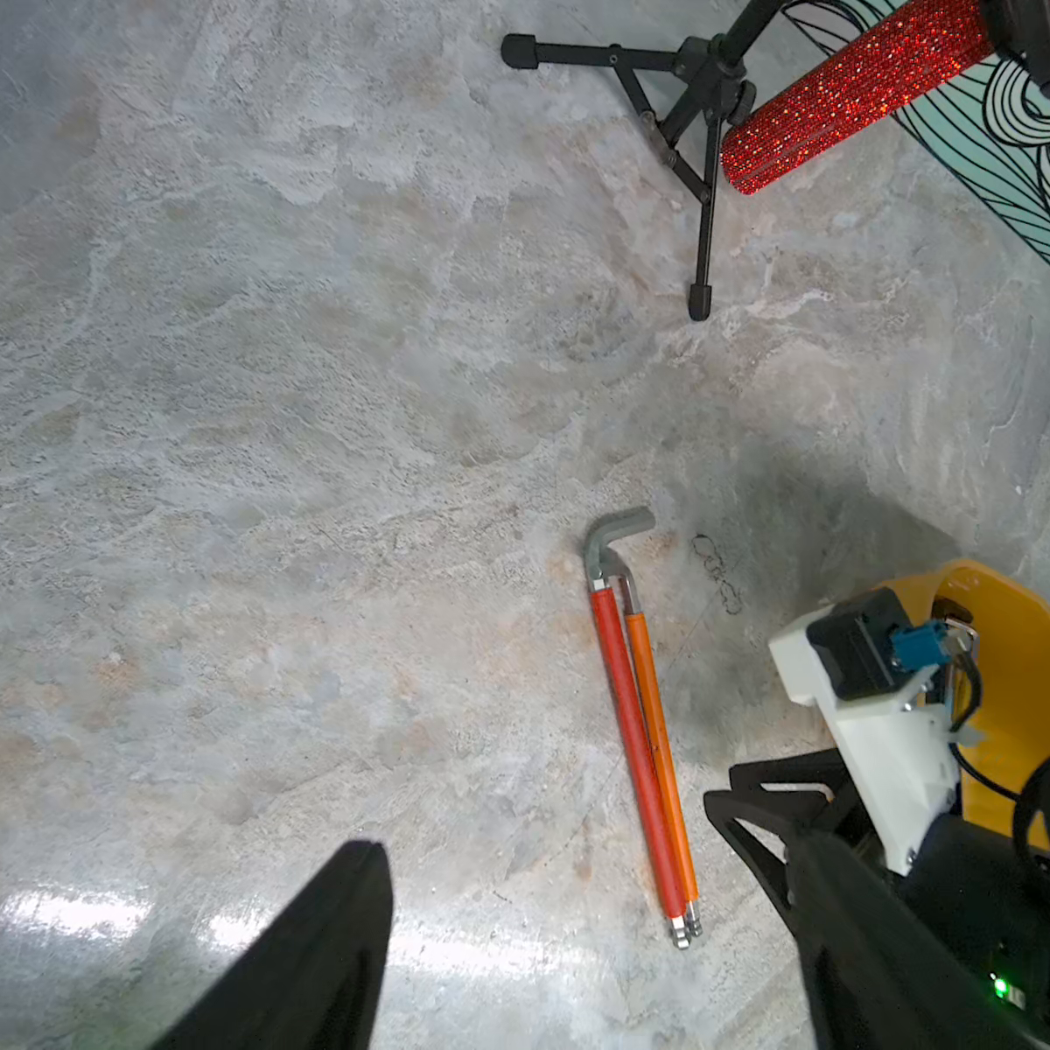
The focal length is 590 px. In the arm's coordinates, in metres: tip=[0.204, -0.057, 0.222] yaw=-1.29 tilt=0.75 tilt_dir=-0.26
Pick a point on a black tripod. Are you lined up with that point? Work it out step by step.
Black tripod: at (703, 63)
Spot straight below the gripper: (400, 709)
Offset right in the picture ≈ 0.139 m
Offset up in the picture ≈ 0.333 m
Picture right, in the arm's axes = (cos(yaw), sin(yaw)) = (cos(-1.29), sin(-1.29)) = (0.277, -0.961)
Picture up, in the arm's axes = (-sin(yaw), cos(yaw)) = (0.961, 0.277)
Move = offset right × picture right + offset up × picture up = 0.139 × (0.277, -0.961) + 0.333 × (0.961, 0.277) = (0.359, -0.041) m
Goal = tip + move = (0.204, -0.057) + (0.359, -0.041) = (0.563, -0.098) m
Length of the move = √(0.359² + (-0.041)²) = 0.361 m
Lined up (within 0.02 m)? 0.361 ≥ 0.02, so no
